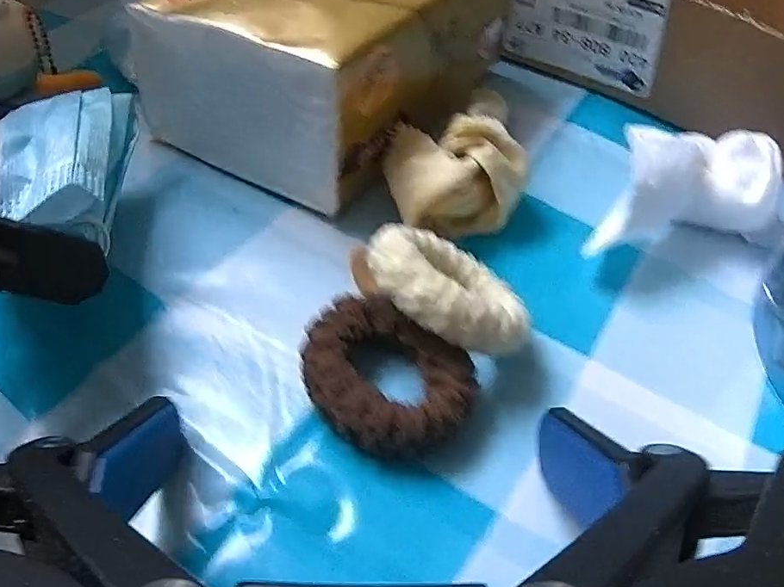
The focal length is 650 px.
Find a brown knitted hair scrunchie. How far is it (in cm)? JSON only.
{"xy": [385, 427], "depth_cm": 14.7}
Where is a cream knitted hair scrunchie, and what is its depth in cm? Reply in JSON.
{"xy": [438, 283], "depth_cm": 15.6}
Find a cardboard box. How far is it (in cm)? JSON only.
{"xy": [658, 11], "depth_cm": 23.6}
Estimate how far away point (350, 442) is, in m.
0.157
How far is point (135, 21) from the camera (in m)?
0.208
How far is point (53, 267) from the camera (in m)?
0.145
